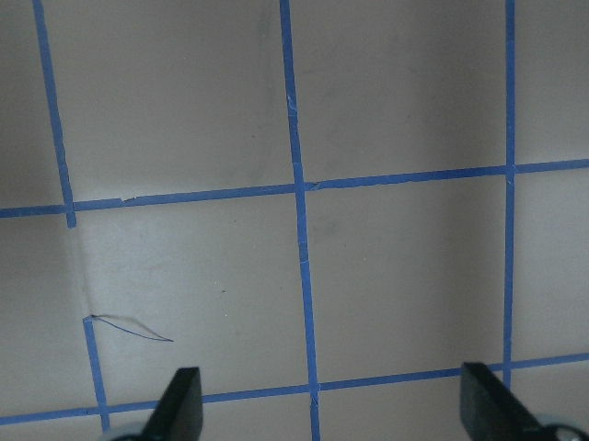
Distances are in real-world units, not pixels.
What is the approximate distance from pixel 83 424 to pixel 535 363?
0.549 metres

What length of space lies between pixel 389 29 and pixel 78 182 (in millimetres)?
364

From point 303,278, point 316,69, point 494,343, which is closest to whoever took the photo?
point 316,69

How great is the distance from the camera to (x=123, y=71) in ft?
1.418

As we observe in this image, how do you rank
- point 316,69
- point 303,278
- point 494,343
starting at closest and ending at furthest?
1. point 316,69
2. point 303,278
3. point 494,343

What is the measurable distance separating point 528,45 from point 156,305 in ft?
1.631

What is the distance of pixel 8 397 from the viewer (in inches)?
19.05

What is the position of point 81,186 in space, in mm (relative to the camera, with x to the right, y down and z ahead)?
(-231, -33, 449)

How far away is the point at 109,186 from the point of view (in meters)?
0.451

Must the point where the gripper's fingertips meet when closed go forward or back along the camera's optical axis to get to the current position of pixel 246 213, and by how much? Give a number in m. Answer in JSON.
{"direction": "forward", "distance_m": 0.307}

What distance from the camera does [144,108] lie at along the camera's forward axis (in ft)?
1.444

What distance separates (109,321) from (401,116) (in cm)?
39.5

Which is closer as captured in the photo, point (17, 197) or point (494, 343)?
point (17, 197)

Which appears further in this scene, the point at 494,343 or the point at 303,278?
the point at 494,343

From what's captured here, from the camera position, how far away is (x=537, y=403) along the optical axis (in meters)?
0.535

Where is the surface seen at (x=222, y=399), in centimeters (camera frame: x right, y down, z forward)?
(-9.2, 21.6, 50.4)

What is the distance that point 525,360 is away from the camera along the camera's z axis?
20.57 inches

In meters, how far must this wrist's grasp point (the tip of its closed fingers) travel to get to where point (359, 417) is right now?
0.411

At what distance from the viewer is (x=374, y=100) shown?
0.455 metres

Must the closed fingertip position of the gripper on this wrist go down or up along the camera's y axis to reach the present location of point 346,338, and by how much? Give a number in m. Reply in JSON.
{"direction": "down", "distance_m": 0.083}

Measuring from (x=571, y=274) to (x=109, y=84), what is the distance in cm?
56.3

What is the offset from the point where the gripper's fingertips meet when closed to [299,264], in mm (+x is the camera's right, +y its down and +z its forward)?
(-11, -7, 321)

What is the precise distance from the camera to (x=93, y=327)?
18.77 inches

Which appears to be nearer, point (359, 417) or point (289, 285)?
point (289, 285)

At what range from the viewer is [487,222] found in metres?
0.488

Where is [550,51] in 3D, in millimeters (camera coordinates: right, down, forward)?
(272, -180, 459)

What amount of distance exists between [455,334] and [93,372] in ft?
1.393
